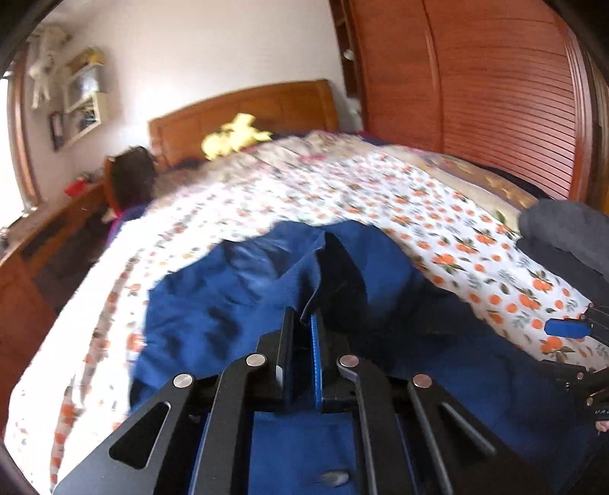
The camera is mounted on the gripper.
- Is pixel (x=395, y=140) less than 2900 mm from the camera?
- Yes
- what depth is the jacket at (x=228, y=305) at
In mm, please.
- 347 mm
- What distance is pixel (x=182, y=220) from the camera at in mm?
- 715 mm
